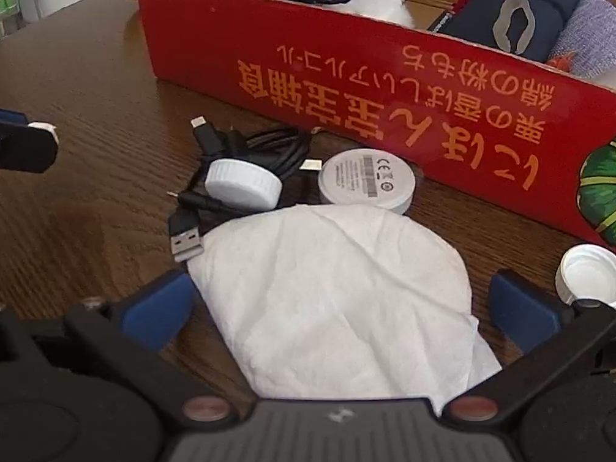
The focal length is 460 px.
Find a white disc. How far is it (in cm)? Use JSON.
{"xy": [367, 182], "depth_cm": 18.8}
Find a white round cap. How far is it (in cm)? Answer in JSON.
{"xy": [244, 185], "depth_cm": 16.2}
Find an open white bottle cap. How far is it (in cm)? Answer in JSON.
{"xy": [593, 274], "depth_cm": 14.9}
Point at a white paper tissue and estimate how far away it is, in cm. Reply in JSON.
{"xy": [336, 295], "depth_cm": 13.0}
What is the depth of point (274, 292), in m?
0.133
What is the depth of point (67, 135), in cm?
23.6
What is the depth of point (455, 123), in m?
0.176
